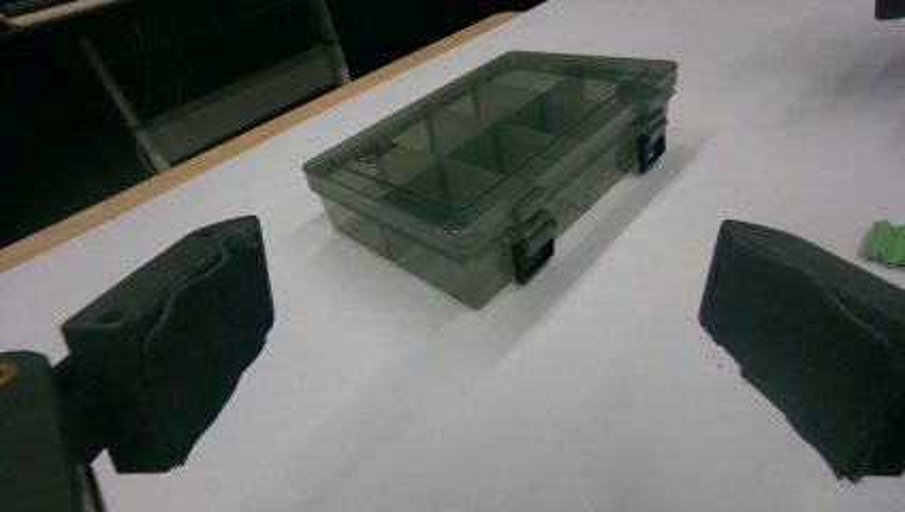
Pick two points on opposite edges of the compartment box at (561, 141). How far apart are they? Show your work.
True span ≈ 20.8 cm
Edge pixels: (370, 246), (675, 79)
Span in the image = √((675 - 370)² + (246 - 79)²) = 348 px
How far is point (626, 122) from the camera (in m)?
0.255
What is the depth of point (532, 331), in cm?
20.8
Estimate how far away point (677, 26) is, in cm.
48.7
